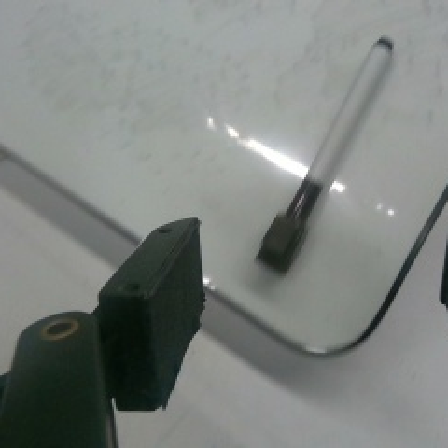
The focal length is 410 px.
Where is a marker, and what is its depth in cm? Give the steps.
Pixel: (282, 238)
Endpoints: (270, 266), (384, 37)
Size in the image = √((384 − 270)² + (266 − 37)²) = 256 px
Real size ≈ 12.4 cm
Distance = focal length × real size / size in the image = 410 × 12.4 / 256 = 19.9 cm
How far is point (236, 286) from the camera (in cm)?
19.9
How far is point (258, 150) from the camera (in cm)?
20.7
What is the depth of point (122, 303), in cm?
6.8
